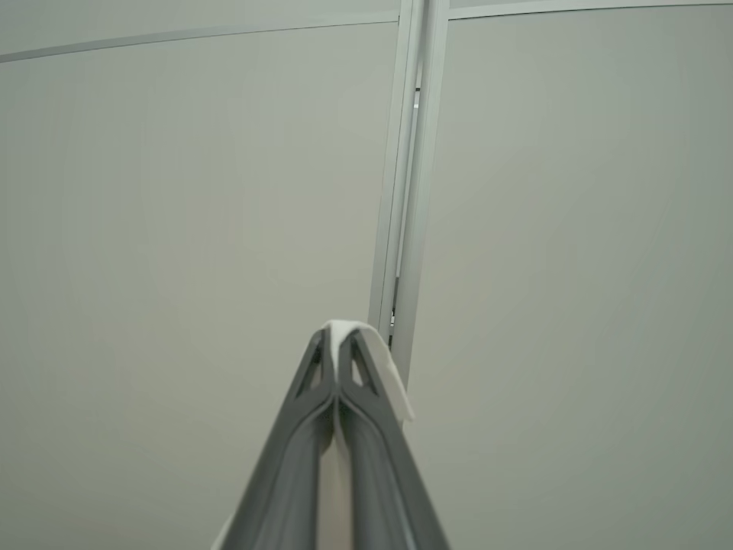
> Give me the direct distance from pixel (146, 221) to pixel (14, 125). Answer in m.
Roughly 0.344 meters
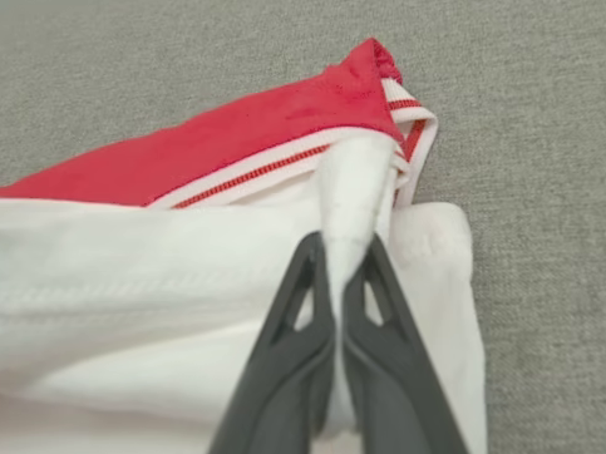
> Give me the direct distance from pixel (510, 265) to pixel (523, 21). Answer in m.
Roughly 0.105 meters
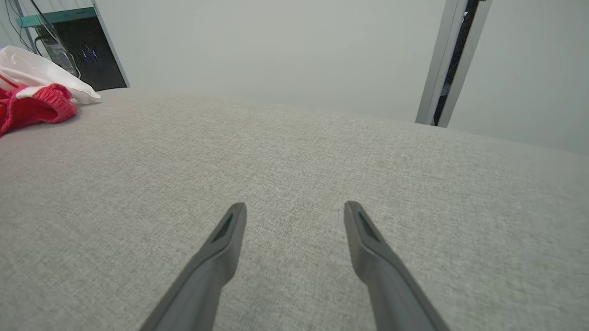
> Give me the direct distance from pixel (293, 68) to pixel (530, 107). Answer in m.
Roughly 0.478 meters
